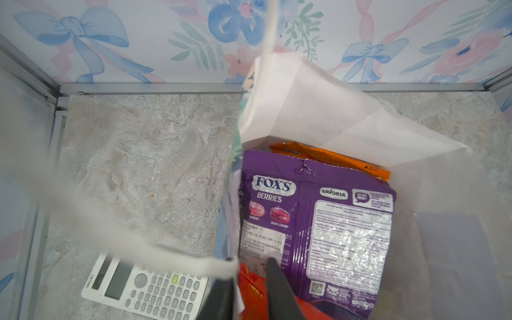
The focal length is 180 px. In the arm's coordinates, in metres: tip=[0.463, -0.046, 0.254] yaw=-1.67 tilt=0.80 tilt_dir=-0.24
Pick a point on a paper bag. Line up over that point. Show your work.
Paper bag: pixel (297, 104)
Where the gripper would land: (239, 251)
Offset right in the picture ≈ 0.036 m
Offset up in the picture ≈ 0.100 m
Picture right, in the arm's axes = (cos(yaw), sin(yaw)) = (cos(-1.67), sin(-1.67)) = (-0.099, -0.995)
Picture up, in the arm's axes = (-sin(yaw), cos(yaw)) = (0.995, -0.099)
Move = offset right · picture right + offset up · picture up = 0.036 · (-0.099, -0.995) + 0.100 · (0.995, -0.099) = (0.096, -0.046) m
Goal = tip + move = (0.463, -0.046) + (0.096, -0.046) = (0.559, -0.092) m
Length of the move = √(0.096² + (-0.046)²) = 0.106 m
Lined up before the move (within 0.02 m)? 0.106 ≥ 0.02, so no
